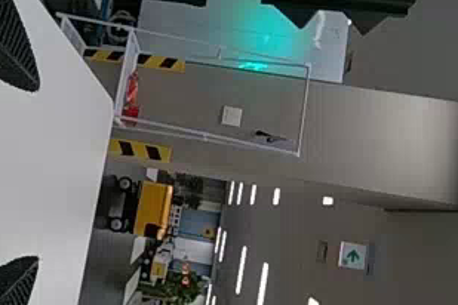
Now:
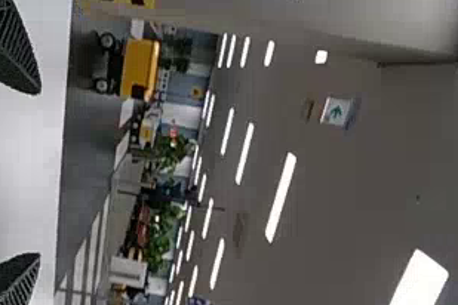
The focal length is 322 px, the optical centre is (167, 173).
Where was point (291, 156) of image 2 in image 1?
[313, 302]
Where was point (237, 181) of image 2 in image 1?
out of view
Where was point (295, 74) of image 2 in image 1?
[305, 215]
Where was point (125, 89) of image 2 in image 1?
[138, 229]
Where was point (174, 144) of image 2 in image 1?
[186, 281]
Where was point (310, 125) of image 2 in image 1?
[328, 267]
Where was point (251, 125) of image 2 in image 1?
[266, 264]
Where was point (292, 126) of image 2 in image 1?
[309, 268]
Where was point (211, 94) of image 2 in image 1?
[222, 230]
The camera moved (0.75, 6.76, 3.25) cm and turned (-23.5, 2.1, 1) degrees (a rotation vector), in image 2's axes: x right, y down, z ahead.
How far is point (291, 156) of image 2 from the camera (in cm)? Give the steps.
Same point in image 1: (313, 302)
Lens distortion: small
Without the rotation = (313, 302) rotated by (23.5, -2.1, -1) degrees = (290, 161)
Parallax in y = 161 - 156 = 5 px, too small to triangulate
Depth by eye ≈ 425.5 cm
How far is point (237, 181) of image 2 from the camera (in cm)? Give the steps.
Same point in image 1: out of view, so can't triangulate
Depth by eye ≈ 691.7 cm
